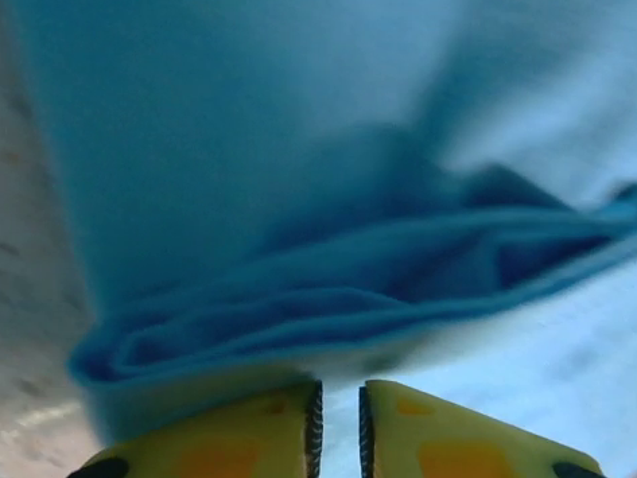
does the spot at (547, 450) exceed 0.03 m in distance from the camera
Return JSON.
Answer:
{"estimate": true}
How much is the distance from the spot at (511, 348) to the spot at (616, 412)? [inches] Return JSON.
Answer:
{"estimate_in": 6}
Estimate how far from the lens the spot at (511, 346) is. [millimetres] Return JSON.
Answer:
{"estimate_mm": 138}
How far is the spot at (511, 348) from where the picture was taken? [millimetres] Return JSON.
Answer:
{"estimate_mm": 138}
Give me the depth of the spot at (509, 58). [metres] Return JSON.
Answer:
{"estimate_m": 0.09}
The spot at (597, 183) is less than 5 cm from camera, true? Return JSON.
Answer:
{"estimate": false}
